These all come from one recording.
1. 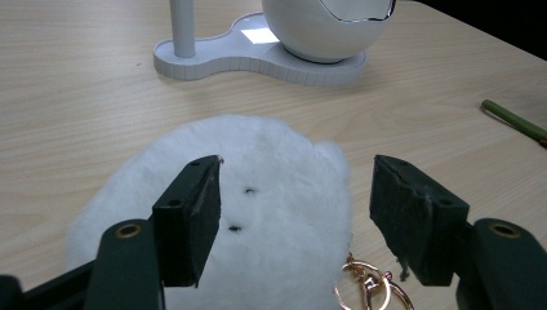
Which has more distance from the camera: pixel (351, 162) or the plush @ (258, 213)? I think pixel (351, 162).
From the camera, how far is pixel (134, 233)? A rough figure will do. About 7 centimetres from the camera.
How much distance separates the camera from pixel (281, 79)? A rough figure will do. It's about 29 centimetres away.
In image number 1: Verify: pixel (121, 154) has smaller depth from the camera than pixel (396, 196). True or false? false
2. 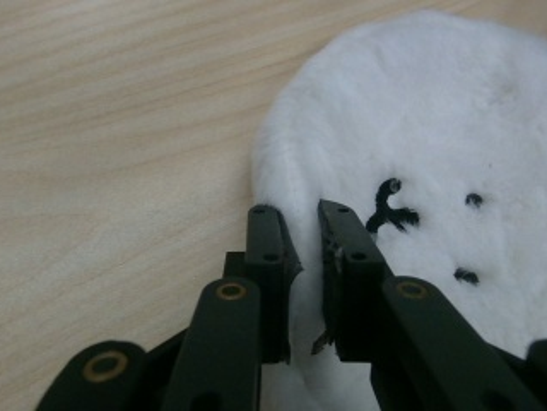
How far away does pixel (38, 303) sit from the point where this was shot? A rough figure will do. Estimated at 11 centimetres.
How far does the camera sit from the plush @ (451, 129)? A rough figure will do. I'd say 13 centimetres.
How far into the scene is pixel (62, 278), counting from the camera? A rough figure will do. Roughly 11 centimetres from the viewpoint.
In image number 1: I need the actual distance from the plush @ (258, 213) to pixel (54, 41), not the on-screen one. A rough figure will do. It's about 28 centimetres.
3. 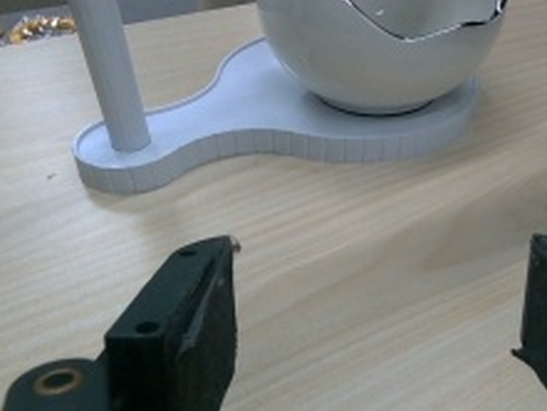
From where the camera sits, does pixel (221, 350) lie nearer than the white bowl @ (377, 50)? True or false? true
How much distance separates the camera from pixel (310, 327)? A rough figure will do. 20 centimetres.
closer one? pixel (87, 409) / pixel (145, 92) It looks like pixel (87, 409) is nearer.
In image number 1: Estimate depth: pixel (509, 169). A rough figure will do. 25 centimetres, roughly.
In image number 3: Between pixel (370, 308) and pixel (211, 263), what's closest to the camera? Pixel (211, 263) is closer.
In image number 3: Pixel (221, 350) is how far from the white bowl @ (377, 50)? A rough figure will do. About 20 centimetres apart.
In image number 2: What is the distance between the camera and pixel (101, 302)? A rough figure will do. Close to 11 centimetres.
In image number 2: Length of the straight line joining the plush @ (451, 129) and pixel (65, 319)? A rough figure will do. That's roughly 14 centimetres.
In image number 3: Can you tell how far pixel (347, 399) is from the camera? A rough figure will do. Pixel (347, 399) sits about 18 centimetres away.
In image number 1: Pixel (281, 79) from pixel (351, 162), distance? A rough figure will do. 12 centimetres
